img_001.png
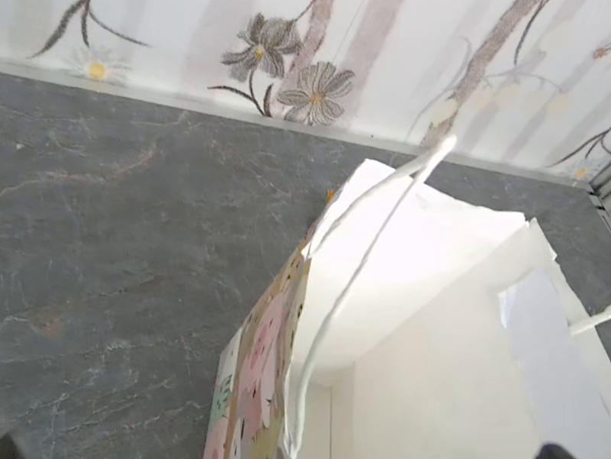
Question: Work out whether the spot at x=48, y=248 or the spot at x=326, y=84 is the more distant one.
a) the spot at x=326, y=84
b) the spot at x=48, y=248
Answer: a

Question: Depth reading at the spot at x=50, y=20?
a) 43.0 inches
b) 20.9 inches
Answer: b

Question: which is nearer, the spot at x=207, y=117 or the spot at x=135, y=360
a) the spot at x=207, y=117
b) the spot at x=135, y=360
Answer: b

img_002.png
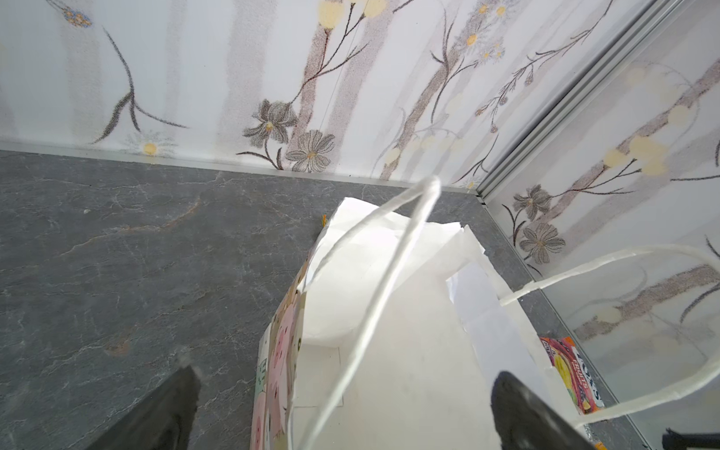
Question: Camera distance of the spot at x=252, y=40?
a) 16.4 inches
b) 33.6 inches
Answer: a

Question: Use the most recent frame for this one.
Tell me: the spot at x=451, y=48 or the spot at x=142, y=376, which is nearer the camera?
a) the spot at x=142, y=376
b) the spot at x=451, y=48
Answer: a

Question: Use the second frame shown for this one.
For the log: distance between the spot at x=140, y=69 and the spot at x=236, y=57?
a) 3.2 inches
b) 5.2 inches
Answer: b

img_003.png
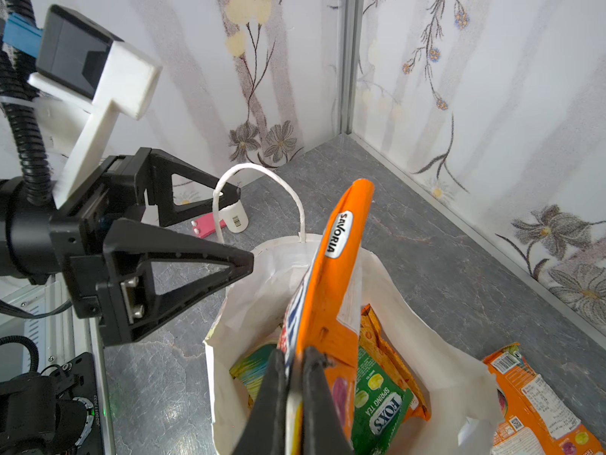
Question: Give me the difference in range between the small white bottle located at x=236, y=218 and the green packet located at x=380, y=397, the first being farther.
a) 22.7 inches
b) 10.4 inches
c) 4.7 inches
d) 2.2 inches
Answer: b

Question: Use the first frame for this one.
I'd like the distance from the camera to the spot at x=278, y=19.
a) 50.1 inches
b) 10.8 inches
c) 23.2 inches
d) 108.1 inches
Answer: c

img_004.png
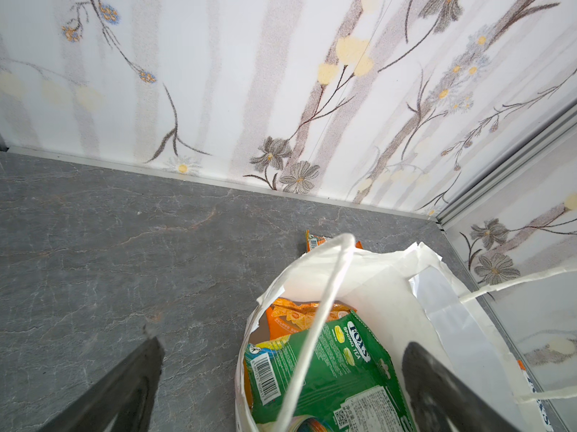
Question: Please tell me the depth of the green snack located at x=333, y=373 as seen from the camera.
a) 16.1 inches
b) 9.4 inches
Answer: b

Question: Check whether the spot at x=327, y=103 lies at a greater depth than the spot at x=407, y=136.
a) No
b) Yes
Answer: a

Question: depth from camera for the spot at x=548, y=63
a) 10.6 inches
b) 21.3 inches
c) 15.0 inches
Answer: b

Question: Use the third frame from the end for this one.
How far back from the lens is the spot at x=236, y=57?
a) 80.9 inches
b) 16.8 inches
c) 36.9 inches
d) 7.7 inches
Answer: b

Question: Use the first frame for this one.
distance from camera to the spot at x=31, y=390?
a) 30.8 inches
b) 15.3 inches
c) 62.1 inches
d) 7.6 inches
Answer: b

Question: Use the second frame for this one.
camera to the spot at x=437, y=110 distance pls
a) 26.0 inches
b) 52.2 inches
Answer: a

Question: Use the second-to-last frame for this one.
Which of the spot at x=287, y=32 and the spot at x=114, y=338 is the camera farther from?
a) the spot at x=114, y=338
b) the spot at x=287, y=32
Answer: b

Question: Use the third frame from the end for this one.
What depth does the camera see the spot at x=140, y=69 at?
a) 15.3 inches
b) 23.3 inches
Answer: a

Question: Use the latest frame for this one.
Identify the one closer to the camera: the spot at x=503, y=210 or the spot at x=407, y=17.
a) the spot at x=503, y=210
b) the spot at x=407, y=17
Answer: b

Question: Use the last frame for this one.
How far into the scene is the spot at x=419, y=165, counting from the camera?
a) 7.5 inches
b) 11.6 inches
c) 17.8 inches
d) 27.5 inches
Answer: d

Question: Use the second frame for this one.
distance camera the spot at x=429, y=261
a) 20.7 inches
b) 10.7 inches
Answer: b

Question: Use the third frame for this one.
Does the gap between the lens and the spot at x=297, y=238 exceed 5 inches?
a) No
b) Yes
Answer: b

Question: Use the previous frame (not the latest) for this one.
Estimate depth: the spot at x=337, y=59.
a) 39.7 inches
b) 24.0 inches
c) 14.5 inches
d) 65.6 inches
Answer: b

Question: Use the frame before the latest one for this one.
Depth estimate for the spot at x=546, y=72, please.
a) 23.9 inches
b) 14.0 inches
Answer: b

